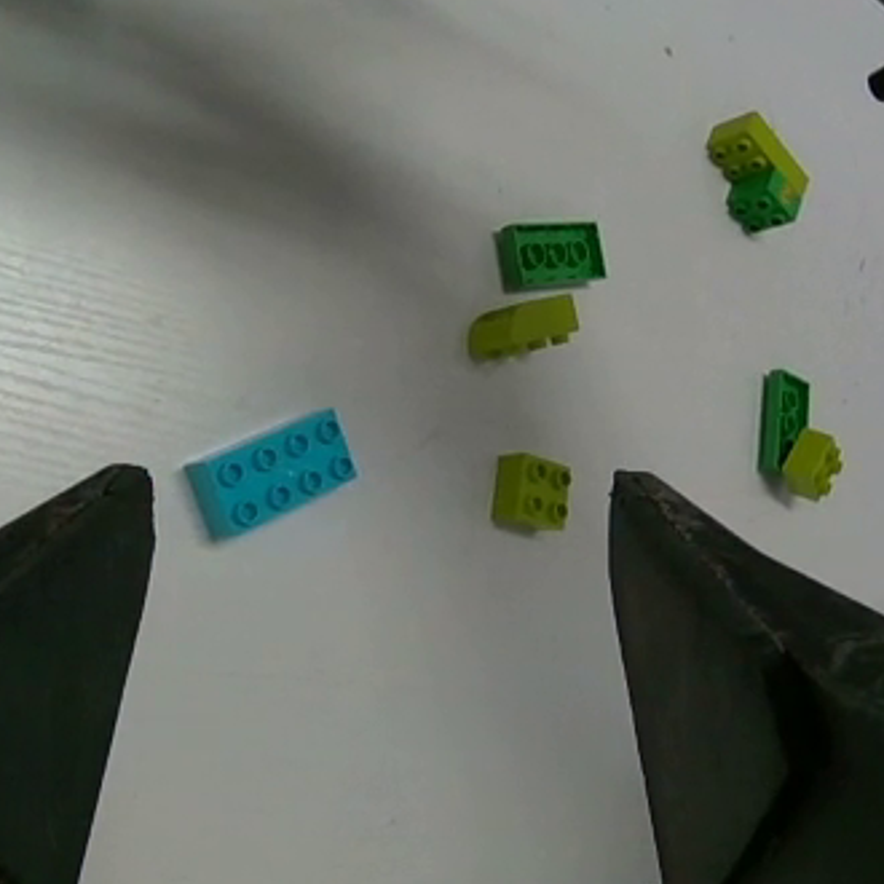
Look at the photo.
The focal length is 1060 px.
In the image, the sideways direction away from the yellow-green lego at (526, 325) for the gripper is left.
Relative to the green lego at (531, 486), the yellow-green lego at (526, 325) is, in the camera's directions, 0.3 cm left, 7.7 cm up and 0.2 cm back.
